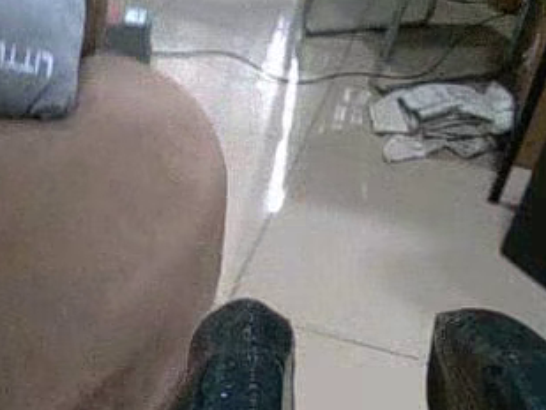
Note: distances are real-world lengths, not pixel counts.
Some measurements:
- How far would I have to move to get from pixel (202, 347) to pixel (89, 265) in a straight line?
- 56.6 cm
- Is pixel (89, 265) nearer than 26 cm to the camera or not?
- Nope
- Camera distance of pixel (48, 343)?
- 56.5 cm
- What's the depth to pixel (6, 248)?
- 61.5 cm
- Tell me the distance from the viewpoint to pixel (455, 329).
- 8.8 cm
